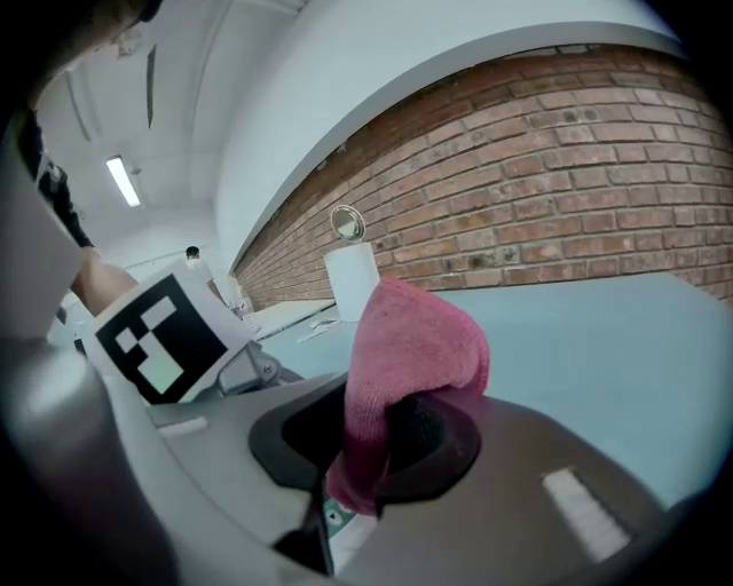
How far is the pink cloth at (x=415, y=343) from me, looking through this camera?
3.6 inches
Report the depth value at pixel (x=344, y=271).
19.0 inches
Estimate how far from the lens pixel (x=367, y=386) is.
3.1 inches
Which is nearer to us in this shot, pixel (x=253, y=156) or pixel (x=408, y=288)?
pixel (x=408, y=288)
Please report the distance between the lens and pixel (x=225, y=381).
2.7 inches
